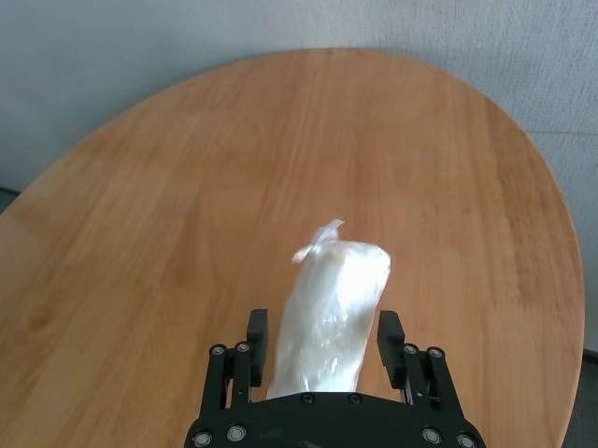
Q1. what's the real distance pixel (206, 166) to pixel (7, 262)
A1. 23.9 centimetres

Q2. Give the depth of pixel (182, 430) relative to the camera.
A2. Looks like 23.4 centimetres.

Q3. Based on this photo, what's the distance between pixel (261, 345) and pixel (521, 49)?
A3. Close to 40.6 centimetres.

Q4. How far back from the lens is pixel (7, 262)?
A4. 39.4 centimetres.

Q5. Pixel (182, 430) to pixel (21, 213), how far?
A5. My estimate is 37.1 centimetres.

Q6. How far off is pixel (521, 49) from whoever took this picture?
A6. Maybe 37.5 centimetres.

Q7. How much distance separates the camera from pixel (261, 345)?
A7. 14.5 centimetres or so.

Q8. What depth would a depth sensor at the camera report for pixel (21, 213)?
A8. 44.7 centimetres.

